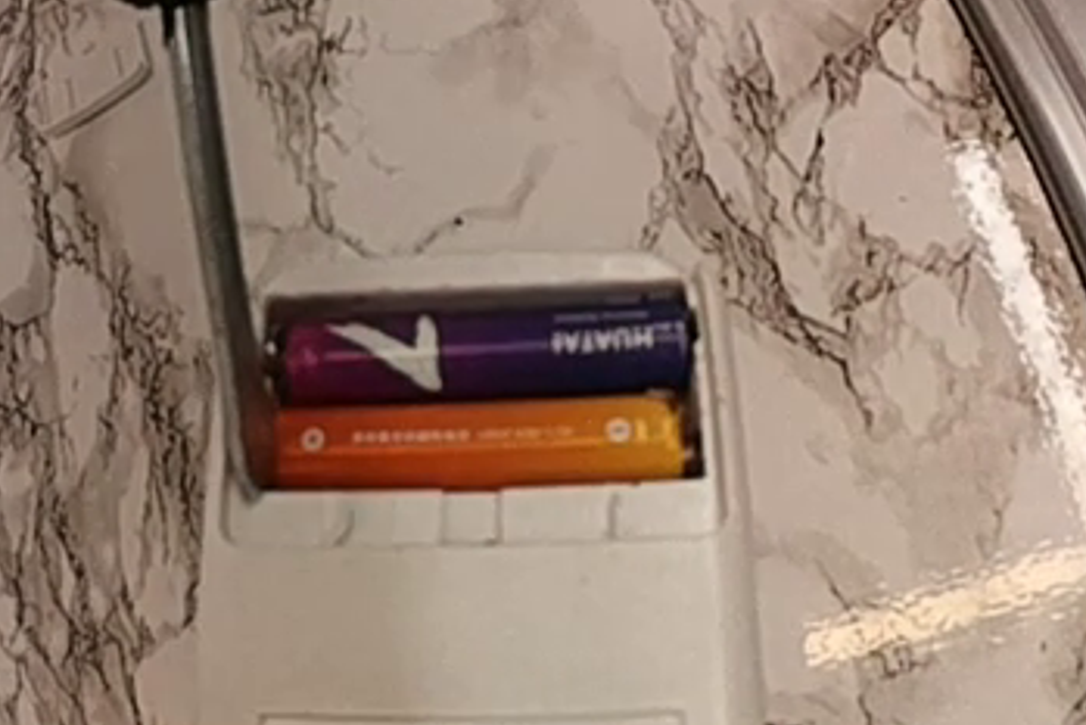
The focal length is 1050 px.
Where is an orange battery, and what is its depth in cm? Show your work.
Pixel: (617, 440)
Edges: (277, 452), (681, 439)
Size in the image = sqrt((681 - 277)^2 + (452 - 439)^2) = 404 px
True size ≈ 4.0 cm
Distance from the camera = focal length * true size / size in the image = 1050 * 4.0 / 404 = 10.4 cm
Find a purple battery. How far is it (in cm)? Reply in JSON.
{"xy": [549, 350], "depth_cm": 10.7}
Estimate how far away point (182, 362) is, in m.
0.319
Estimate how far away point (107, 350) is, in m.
0.332
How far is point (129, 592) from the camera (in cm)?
29.3
